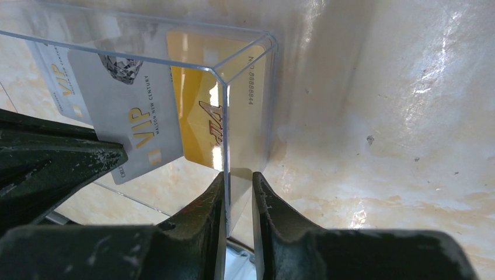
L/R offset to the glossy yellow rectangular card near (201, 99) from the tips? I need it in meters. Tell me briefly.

0.022 m to the left.

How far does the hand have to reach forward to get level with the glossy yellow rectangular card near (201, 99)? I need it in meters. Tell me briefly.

Around 0.030 m to go.

